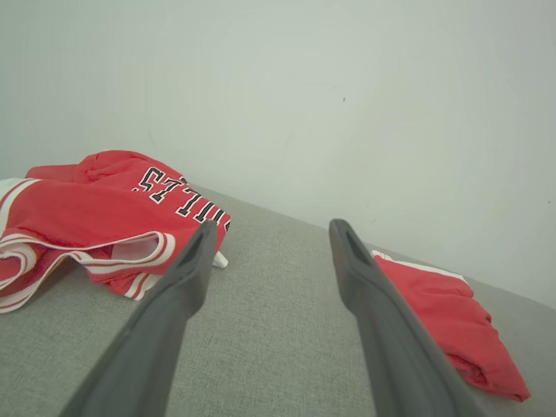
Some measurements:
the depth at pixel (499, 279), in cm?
75.4 cm.

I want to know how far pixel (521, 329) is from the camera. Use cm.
43.1 cm.

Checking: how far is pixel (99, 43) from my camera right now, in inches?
24.7 in.

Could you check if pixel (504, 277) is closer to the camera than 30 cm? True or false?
False.

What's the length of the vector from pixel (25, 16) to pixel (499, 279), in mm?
1360 mm.

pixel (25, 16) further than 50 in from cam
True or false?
False.

